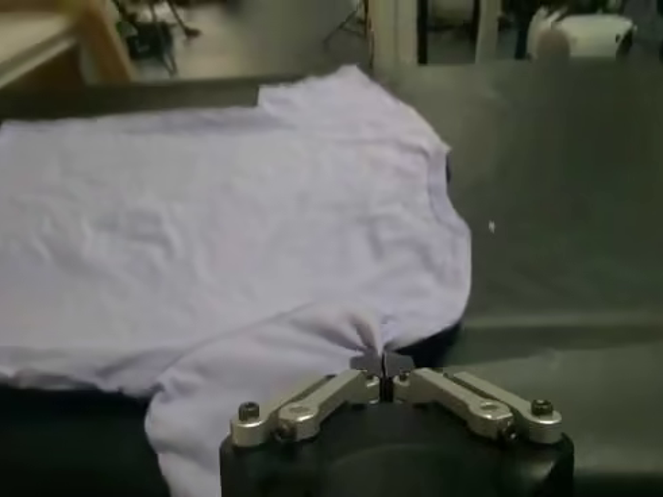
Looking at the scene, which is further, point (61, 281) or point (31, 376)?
point (61, 281)

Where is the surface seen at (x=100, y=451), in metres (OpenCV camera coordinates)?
(-0.133, 0.118, 0.262)

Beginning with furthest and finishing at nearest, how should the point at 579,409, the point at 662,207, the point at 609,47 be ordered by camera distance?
the point at 609,47 > the point at 662,207 > the point at 579,409

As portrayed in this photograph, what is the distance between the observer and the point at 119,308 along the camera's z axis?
34.0 cm

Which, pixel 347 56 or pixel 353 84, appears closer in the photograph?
pixel 353 84

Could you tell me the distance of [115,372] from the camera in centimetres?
28.2

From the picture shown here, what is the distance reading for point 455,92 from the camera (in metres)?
0.568

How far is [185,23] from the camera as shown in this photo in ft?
13.624

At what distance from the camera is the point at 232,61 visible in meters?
3.281

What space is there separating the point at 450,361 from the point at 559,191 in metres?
0.217

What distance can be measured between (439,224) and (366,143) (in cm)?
16.6

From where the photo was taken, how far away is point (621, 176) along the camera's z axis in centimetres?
40.2

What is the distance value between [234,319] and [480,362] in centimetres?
17.0

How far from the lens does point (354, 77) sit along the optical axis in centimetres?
63.6

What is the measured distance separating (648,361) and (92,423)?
1.129 feet

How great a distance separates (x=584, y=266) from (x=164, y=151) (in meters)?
0.448

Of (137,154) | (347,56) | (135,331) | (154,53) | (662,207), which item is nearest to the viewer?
(135,331)

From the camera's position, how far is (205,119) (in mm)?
560

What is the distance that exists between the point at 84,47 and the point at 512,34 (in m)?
2.825

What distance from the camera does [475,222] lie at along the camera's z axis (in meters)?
0.377

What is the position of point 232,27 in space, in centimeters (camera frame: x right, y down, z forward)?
(-84.9, -191.4, 392.2)

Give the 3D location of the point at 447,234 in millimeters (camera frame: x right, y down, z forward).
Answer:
(94, -11, 353)

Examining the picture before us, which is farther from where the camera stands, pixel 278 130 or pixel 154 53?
pixel 154 53
